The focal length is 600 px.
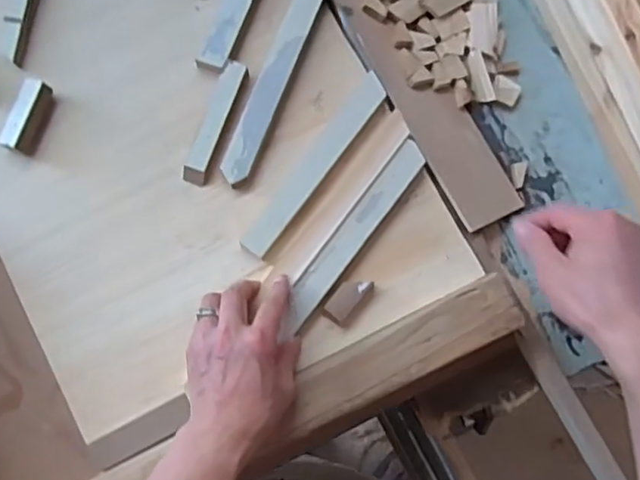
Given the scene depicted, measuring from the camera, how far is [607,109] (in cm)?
66.4

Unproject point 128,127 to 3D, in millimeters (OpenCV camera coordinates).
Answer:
(-201, -117, 617)

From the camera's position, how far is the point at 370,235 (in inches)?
23.36

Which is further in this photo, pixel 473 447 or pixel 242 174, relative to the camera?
pixel 473 447

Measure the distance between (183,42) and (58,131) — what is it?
162mm

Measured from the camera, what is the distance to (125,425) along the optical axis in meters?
0.56

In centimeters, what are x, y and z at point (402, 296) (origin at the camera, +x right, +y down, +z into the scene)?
(7.9, 5.7, 58.9)

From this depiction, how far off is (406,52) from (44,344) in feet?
1.59

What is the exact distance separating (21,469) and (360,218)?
42.7 centimetres

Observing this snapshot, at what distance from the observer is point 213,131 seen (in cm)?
61.0

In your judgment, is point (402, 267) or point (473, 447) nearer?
point (402, 267)

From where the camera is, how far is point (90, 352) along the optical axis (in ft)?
1.87

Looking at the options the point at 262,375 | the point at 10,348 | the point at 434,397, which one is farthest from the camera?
the point at 434,397

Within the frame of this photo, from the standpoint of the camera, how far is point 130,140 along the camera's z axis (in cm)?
61.2

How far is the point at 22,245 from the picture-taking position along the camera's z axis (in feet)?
1.96

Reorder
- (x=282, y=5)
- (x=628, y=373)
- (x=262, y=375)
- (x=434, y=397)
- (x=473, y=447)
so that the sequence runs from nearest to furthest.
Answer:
(x=628, y=373), (x=262, y=375), (x=282, y=5), (x=434, y=397), (x=473, y=447)

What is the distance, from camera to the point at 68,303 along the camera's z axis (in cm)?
58.4

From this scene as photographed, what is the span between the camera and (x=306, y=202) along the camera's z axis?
1.994 ft

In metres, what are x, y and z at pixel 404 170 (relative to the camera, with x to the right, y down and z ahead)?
(0.080, -0.066, 0.602)

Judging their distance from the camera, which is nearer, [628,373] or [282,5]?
[628,373]

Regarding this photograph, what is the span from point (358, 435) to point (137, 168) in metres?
0.98

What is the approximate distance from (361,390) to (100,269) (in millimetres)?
288

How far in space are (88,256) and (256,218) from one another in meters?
0.18
